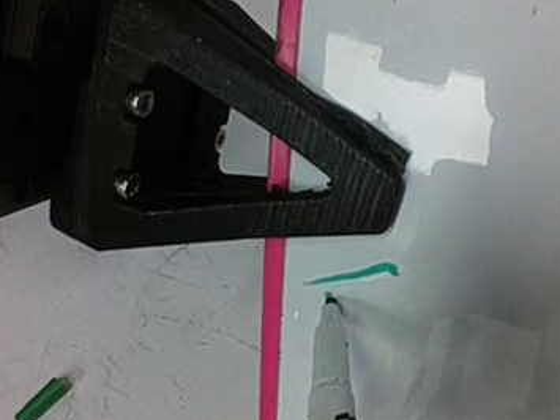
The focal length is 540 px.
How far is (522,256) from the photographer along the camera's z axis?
0.115 m

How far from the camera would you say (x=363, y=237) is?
0.129 metres

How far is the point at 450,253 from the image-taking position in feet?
0.398

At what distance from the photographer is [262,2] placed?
55.1 cm

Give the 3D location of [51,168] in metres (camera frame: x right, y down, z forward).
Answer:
(-0.061, -0.011, 0.136)

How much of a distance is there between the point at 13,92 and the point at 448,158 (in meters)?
0.100

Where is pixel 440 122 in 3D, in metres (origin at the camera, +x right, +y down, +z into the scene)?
(0.035, -0.019, 0.114)

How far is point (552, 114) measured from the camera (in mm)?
104

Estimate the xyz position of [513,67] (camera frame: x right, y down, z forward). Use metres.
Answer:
(0.049, -0.030, 0.104)

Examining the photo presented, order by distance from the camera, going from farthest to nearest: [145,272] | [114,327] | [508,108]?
[145,272] → [114,327] → [508,108]

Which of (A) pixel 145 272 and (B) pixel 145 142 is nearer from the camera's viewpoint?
(B) pixel 145 142

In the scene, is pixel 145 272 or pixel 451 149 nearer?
pixel 451 149

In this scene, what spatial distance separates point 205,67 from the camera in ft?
0.390

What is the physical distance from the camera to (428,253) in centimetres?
12.3

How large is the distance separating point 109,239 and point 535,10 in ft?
0.376

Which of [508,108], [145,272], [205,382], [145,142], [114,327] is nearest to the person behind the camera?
[508,108]

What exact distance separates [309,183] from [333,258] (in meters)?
0.019

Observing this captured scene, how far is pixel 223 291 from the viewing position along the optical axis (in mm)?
352

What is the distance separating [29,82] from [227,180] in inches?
2.53

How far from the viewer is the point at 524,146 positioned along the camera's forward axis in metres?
0.108

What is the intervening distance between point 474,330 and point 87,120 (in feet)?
0.349

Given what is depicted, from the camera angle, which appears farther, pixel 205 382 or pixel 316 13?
pixel 205 382
